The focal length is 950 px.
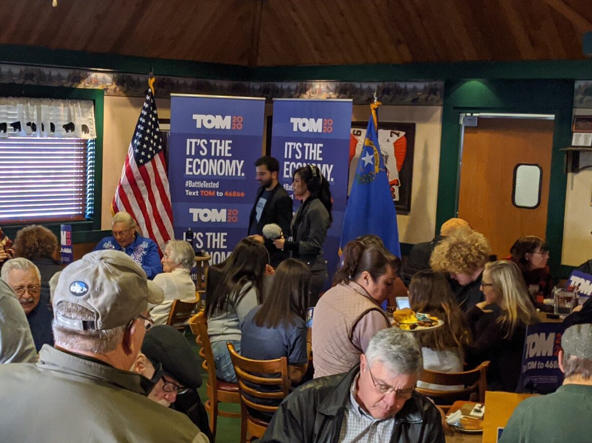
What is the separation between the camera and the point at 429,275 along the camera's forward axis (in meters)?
5.35

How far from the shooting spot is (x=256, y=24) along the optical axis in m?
10.8

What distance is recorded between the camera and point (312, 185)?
27.2ft

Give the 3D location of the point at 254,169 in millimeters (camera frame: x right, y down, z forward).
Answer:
(-424, -528, 9574)

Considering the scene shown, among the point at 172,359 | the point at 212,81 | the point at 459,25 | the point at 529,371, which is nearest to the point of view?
the point at 172,359

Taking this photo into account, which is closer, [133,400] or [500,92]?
[133,400]

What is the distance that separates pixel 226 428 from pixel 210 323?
3.02 ft

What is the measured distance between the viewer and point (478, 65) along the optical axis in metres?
9.80

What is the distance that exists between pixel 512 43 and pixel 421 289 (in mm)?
4763

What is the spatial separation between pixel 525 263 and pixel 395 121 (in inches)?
135

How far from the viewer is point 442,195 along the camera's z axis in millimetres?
10494

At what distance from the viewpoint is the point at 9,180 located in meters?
9.86

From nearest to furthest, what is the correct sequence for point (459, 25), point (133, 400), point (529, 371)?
point (133, 400), point (529, 371), point (459, 25)

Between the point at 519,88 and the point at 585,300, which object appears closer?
the point at 585,300

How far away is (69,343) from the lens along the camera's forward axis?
73.1 inches

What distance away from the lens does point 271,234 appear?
27.6 feet

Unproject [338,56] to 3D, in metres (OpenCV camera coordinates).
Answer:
(0.46, -1.84, 10.67)

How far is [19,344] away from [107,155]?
322 inches

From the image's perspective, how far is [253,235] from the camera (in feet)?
28.4

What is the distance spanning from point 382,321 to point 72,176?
6.53 metres

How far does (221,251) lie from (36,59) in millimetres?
2757

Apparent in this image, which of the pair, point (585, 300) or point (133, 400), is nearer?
point (133, 400)

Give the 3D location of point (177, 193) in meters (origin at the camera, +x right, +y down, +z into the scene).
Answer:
(-1.18, -0.28, 9.37)
